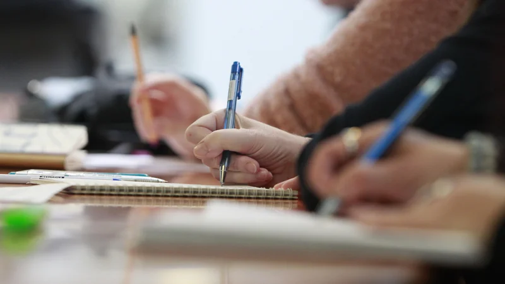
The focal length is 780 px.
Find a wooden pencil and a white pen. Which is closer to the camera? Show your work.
Wooden pencil: pixel (141, 80), depth ≈ 119.4 cm
White pen: pixel (90, 175), depth ≈ 72.6 cm
Depths: 72.6 < 119.4
Answer: white pen
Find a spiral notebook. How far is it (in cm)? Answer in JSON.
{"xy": [167, 190], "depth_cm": 64.0}
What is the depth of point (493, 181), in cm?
42.9
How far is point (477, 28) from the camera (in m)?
0.500
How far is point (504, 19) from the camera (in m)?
0.494
